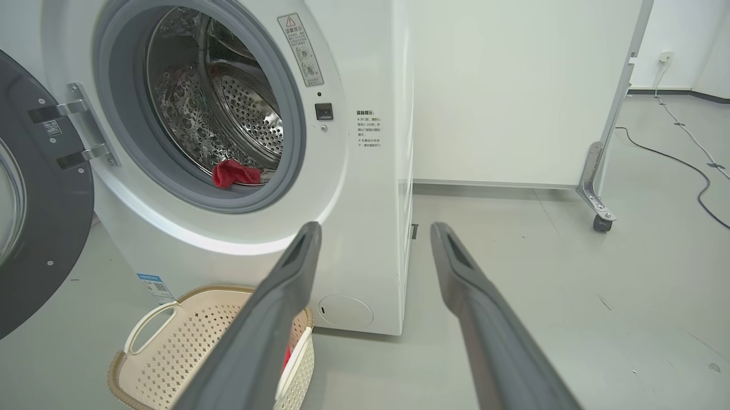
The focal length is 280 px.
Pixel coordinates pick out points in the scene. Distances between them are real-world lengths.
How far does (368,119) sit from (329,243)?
0.662ft

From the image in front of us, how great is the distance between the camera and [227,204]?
0.461 metres

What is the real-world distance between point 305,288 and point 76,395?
760 millimetres

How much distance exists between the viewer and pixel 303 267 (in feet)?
0.274

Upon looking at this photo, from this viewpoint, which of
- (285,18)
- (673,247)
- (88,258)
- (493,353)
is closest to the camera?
(493,353)

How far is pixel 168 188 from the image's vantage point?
1.529 ft

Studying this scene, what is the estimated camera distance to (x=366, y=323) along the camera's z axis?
0.552 meters

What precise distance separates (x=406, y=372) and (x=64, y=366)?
2.401ft

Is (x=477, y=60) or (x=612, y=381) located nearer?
(x=612, y=381)

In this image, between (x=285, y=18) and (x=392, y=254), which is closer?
(x=285, y=18)

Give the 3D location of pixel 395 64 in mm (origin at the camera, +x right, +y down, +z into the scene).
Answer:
(34, -176, 304)

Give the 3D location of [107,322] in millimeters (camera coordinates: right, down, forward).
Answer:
(-635, 242, 670)

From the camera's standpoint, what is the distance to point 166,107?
0.499 metres

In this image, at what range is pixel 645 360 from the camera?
0.487 meters

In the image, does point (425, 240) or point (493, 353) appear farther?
point (425, 240)

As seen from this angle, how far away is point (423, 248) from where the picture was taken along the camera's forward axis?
32.29 inches

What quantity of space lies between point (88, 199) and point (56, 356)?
1.474 feet

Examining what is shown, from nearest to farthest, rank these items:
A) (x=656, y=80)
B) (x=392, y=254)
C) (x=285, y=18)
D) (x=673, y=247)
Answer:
(x=285, y=18)
(x=392, y=254)
(x=673, y=247)
(x=656, y=80)

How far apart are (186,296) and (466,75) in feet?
2.911

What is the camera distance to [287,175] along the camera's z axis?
16.11 inches

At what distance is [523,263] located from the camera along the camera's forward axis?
0.734 m

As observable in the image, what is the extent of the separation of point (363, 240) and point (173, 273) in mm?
415

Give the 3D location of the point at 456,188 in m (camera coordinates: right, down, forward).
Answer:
(0.369, -0.149, 1.115)
